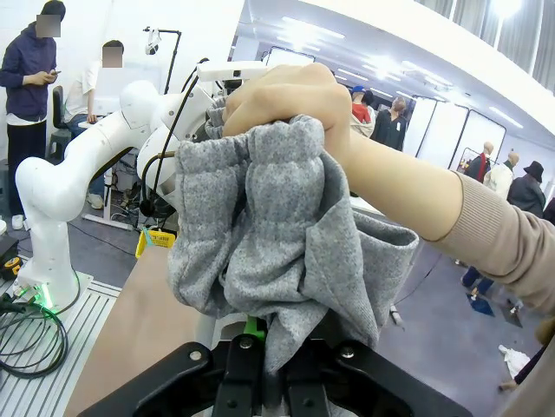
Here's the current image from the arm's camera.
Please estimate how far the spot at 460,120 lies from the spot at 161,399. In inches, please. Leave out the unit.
219.8

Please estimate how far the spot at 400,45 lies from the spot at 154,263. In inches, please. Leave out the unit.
173.2

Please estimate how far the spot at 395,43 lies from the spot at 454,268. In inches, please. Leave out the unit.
122.9

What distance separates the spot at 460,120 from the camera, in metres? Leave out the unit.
4.440

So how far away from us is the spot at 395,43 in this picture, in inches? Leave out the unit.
148.1

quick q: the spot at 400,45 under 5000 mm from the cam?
Yes

